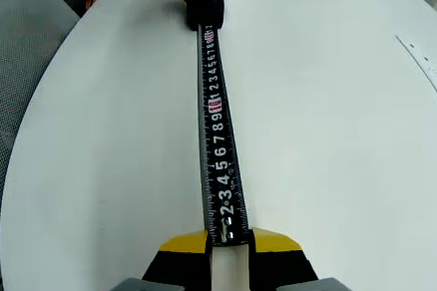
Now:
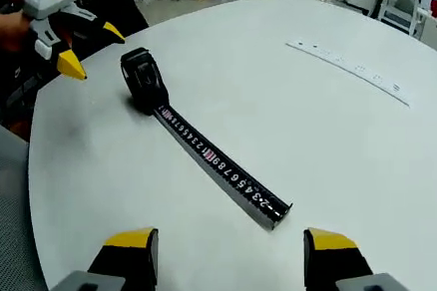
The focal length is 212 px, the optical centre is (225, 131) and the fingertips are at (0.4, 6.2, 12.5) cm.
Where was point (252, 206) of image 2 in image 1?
[209, 204]
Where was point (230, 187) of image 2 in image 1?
[205, 160]
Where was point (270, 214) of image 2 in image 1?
[221, 230]
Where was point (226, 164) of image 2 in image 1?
[224, 129]
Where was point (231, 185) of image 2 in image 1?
[208, 159]
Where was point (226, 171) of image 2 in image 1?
[217, 138]
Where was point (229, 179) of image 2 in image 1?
[212, 150]
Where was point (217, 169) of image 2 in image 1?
[208, 127]
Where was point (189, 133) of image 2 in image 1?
[214, 66]
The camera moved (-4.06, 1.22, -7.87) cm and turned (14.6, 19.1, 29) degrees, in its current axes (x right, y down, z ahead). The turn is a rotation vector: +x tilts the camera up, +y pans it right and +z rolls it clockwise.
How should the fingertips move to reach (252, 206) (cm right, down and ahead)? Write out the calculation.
Same point in image 1: (209, 204)
Lens distortion: small
Corrected for the turn = (209, 204) rotated by (-14.6, -19.1, -29) degrees = (191, 294)
Disparity in y = 294 − 206 = 88 px
Pixels from centre = 294 − 131 = 163 px
Depth = (focal length × move down − pixels from centre × move ahead) / disparity = (212 × 1.22 − 163 × (-7.87)) / 88 = (258.64 − (-1282.81)) / 88 = 1541.45 / 88 = 17.5 cm
Right of the camera ≈ 2.4 cm
Down from the camera ≈ 6.5 cm
From the fingertips = (right, down, depth) − fingertips = (2.4, 6.5, 17.5) − (0.4, 6.2, 12.5) = (2.0, 0.3, 5.0) cm
Between the fingers? no
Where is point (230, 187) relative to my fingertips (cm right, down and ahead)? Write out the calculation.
Same point in image 1: (205, 160)
Lens distortion: small
Corrected for the turn = (205, 160) rotated by (-14.6, -19.1, -29) degrees = (162, 248)
Disparity in x = 162 − 230 = -68 px
Pixels from centre = 162 − 225 = -63 px
Depth = (focal length × move right − pixels from centre × move ahead) / disparity = (212 × (-4.06) − (-63) × (-7.87)) / (-68) = (-860.72 − 495.81) / (-68) = -1356.53 / (-68) = 19.9 cm
Right of the camera ≈ 0.6 cm
Down from the camera ≈ 5.4 cm
From the fingertips = (right, down, depth) − fingertips = (0.6, 5.4, 19.9) − (0.4, 6.2, 12.5) = (0.2, -0.8, 7.4) cm
Between the fingers? no
